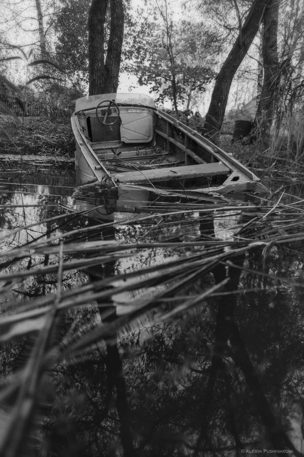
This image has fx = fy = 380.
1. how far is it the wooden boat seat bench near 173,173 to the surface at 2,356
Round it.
Close to 2.8 m.
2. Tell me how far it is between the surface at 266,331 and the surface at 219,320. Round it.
I'd say 0.3 m.
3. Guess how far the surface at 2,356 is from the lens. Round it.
It's roughly 2.2 m from the lens.
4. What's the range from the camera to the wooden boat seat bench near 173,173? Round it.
About 4.4 m.
